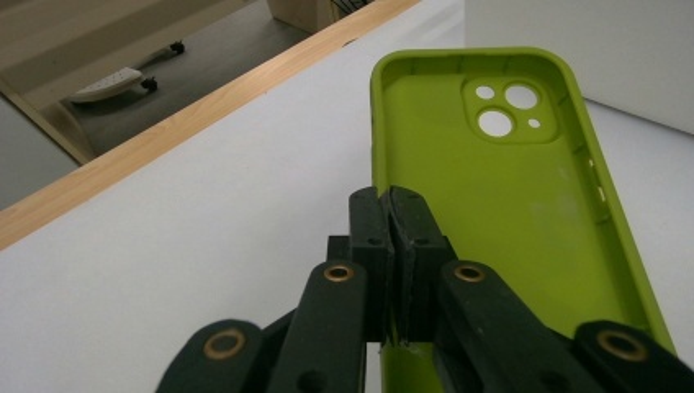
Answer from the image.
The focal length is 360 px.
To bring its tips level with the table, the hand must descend 12 centimetres.
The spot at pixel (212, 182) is 0 centimetres above the table.
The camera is 21 centimetres above the table.
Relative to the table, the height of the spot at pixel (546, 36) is 5 centimetres.
